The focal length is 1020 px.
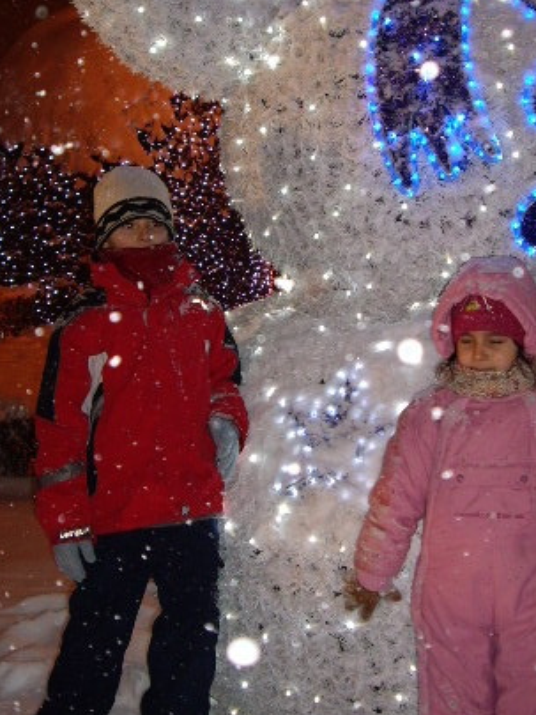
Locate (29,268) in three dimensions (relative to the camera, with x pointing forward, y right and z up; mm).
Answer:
(9651, -2239, 844)

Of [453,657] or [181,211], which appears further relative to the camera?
[181,211]

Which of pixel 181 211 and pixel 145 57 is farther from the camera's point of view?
pixel 181 211

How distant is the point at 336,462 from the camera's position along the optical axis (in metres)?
2.64

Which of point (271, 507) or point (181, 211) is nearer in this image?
point (271, 507)

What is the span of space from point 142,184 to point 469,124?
96 centimetres

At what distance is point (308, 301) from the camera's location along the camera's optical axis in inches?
115

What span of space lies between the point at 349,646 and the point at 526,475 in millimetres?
621

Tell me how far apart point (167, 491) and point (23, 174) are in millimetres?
7157

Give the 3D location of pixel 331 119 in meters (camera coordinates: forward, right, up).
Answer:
(2.69, 0.17, 0.64)

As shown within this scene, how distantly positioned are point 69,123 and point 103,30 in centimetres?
1040

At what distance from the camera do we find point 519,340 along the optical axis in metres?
2.51

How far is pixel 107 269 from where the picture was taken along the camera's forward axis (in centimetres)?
282

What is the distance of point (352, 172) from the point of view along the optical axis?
2676mm

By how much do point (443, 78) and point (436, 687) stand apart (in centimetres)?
154

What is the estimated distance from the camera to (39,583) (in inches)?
187

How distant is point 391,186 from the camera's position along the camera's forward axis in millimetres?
2655

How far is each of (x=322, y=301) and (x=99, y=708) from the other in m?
1.26

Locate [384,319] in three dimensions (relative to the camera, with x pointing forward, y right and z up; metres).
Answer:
(2.78, 0.32, 0.10)

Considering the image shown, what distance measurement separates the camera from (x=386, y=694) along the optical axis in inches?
102

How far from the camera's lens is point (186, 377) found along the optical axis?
2.87 meters
